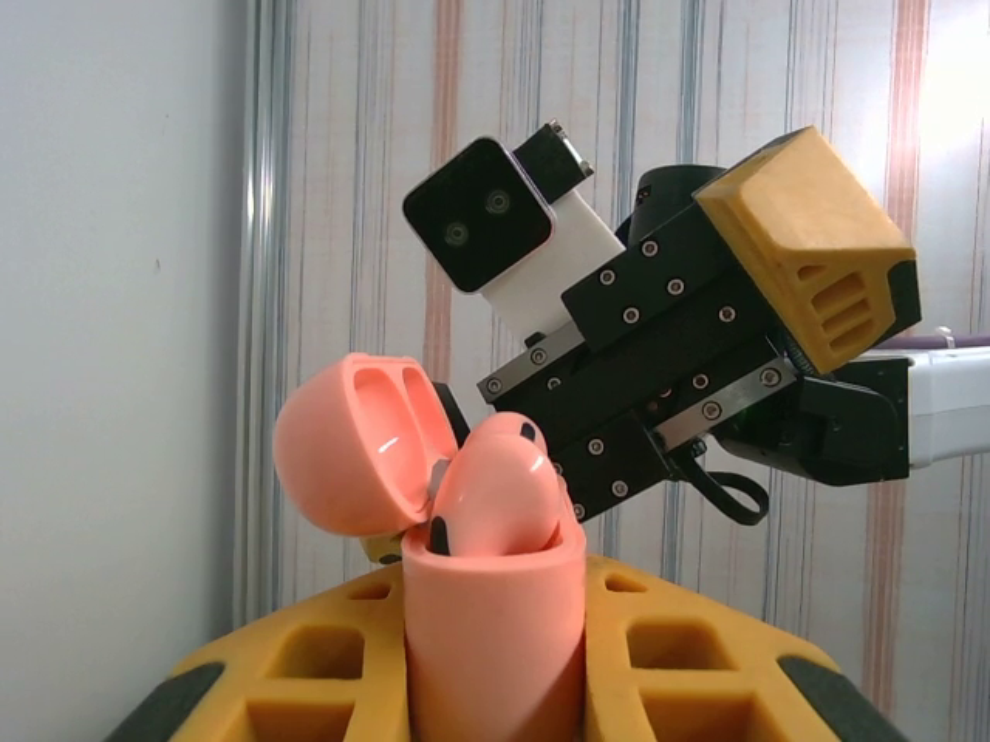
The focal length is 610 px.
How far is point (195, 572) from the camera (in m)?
0.82
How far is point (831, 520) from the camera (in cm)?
67.5
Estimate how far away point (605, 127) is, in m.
0.73
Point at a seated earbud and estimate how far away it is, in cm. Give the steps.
Location: (500, 503)
Edges: (441, 484), (559, 484)
Apparent size = 559 − 441 = 118 px
Physical size ≈ 1.4 cm
Depth = focal length × physical size / apparent size = 610 × 1.4 / 118 = 7.2 cm
